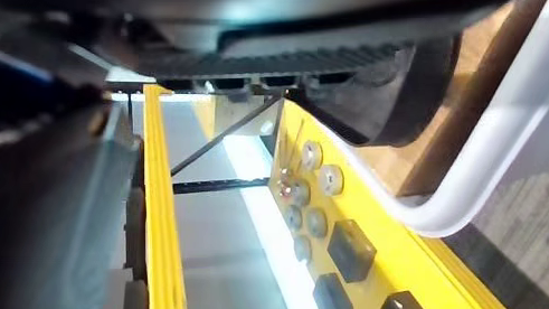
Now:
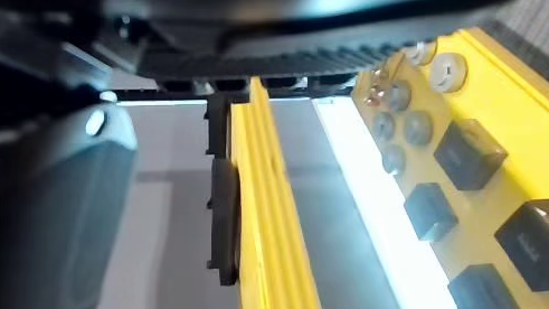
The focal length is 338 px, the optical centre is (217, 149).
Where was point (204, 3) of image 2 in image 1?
on the gripper
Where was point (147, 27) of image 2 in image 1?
on the gripper
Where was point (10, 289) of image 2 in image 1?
on the gripper
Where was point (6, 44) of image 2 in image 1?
on the gripper
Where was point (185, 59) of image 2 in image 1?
on the gripper
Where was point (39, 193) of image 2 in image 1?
on the gripper
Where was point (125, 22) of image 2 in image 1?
on the gripper
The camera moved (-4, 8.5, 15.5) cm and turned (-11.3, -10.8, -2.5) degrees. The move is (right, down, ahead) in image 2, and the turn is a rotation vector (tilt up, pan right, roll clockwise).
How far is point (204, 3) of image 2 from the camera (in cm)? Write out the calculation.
Same point in image 1: it moves with the camera, so can't triangulate
Depth by eye ≈ 4.8 cm
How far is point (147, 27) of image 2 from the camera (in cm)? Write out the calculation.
Same point in image 1: it moves with the camera, so can't triangulate
Depth by eye ≈ 5.5 cm
